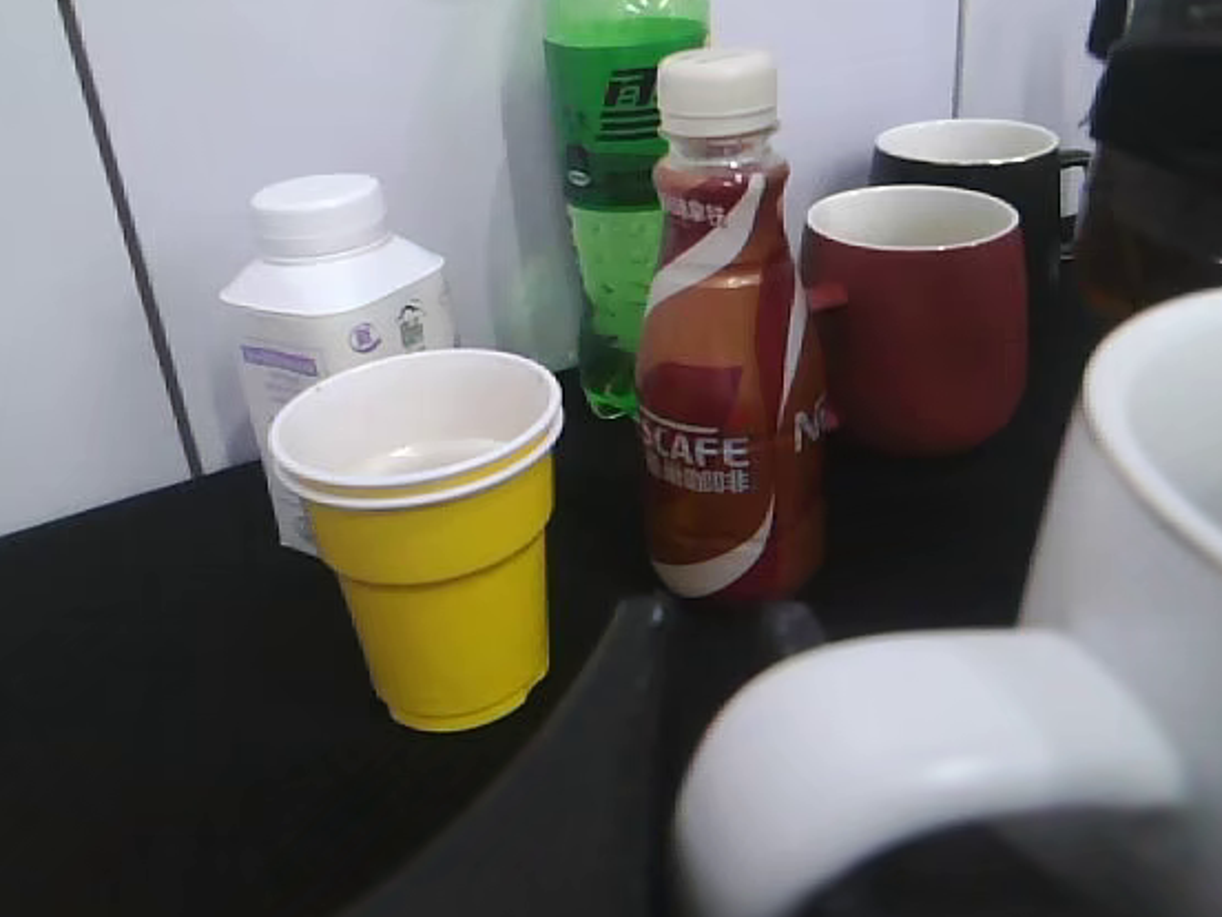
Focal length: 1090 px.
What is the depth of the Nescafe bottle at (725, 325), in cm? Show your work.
Real size ≈ 15.2 cm
Opposite edges: (704, 49), (747, 601)
Size in the image = √((747 − 704)² + (601 − 49)²) = 554 px
Depth = focal length × real size / size in the image = 1090 × 15.2 / 554 = 29.9 cm
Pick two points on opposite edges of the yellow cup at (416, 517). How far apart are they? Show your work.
Real size ≈ 9.8 cm
Opposite edges: (416, 355), (416, 727)
Size in the image = 727 − 355 = 372 px
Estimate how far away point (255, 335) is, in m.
0.327
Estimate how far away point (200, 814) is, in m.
0.259
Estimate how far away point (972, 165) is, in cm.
44.5
